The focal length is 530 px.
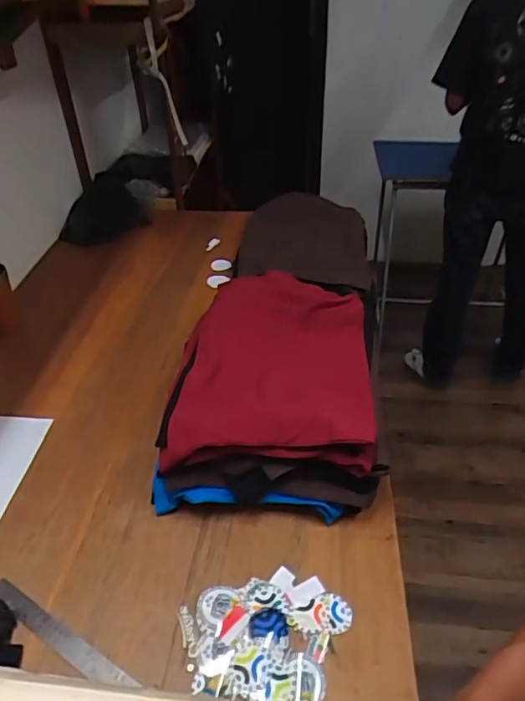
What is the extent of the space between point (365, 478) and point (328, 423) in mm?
100

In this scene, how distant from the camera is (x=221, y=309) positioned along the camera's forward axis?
105.7cm

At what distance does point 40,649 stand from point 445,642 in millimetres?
1134

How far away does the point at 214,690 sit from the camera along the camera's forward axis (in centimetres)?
63.8

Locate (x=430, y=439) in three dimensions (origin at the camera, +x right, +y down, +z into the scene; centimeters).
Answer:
(63.3, 33.5, 198.4)

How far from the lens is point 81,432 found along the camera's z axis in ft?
3.176

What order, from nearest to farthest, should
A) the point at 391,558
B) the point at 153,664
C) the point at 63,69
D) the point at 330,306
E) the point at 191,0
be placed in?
the point at 153,664, the point at 391,558, the point at 330,306, the point at 63,69, the point at 191,0

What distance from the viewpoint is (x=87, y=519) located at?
2.698ft

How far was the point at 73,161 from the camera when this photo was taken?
1.564 meters

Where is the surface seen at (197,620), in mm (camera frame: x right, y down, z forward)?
(-86, 357, 698)

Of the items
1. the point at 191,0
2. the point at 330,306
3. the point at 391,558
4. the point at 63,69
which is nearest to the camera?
the point at 391,558

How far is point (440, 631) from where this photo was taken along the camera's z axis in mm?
1423

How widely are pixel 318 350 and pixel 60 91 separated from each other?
1130 mm

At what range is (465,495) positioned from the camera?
1807mm

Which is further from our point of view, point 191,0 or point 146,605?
point 191,0

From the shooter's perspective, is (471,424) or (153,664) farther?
(471,424)

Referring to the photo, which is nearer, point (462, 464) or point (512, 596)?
point (512, 596)

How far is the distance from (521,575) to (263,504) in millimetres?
1168

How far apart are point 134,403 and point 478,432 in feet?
4.841

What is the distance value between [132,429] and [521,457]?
1.544m

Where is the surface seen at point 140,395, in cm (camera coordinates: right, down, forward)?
(-24.3, 8.9, 104.9)

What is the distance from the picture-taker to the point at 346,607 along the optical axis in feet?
2.342

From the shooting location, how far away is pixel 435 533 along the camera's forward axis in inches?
66.21
